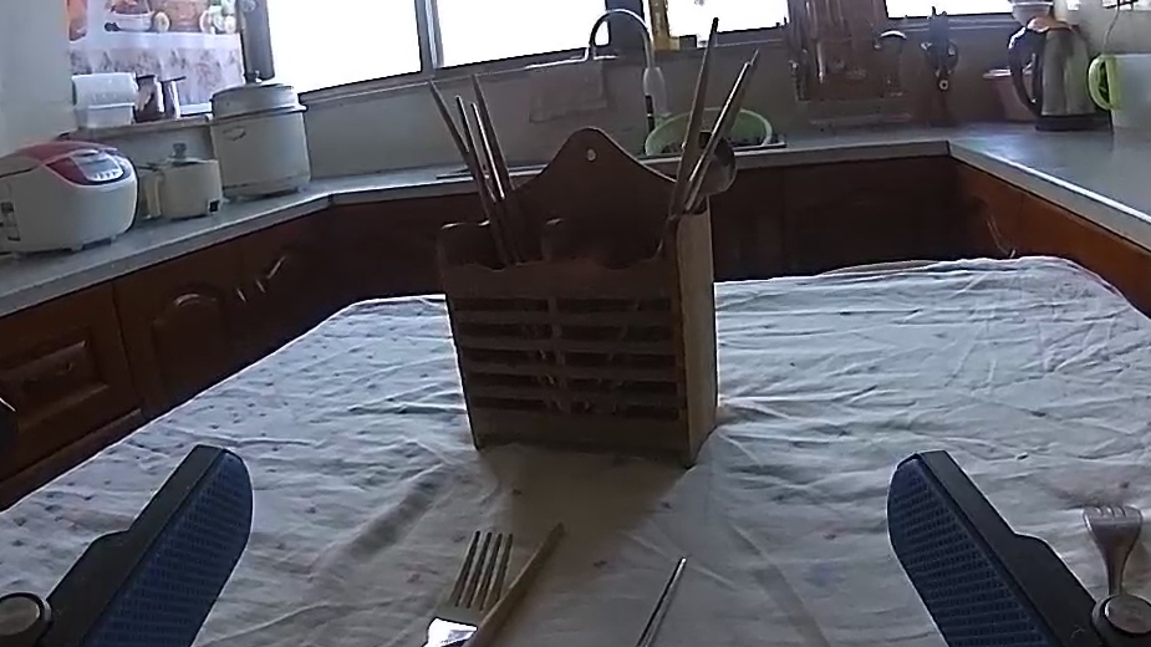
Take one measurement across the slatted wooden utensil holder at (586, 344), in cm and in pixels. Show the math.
Physical size ≈ 18.9 cm
Edges: (569, 139), (584, 448)
Apparent size = √((584 - 569)² + (448 - 139)²) = 309 px
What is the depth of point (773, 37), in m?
2.014
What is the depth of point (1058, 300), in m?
0.554
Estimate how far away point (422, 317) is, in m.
0.774
